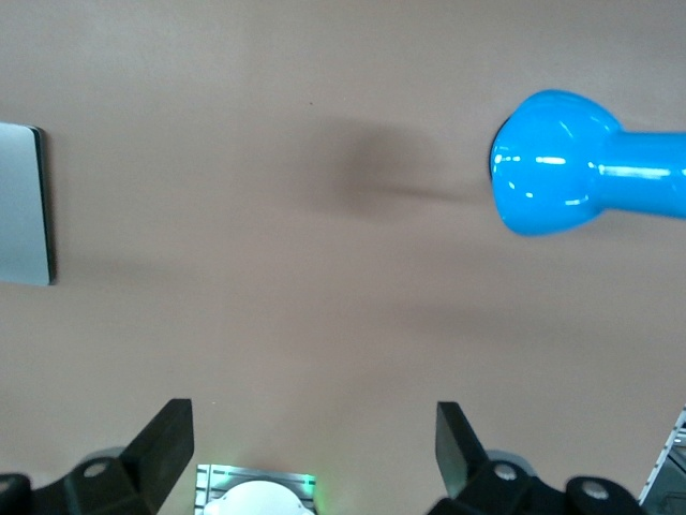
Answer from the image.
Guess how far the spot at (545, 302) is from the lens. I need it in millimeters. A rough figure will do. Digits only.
610

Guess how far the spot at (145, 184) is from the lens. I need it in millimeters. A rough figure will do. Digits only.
540

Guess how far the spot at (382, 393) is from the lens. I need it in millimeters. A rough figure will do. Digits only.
647

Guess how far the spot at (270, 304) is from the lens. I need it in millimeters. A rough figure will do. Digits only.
596

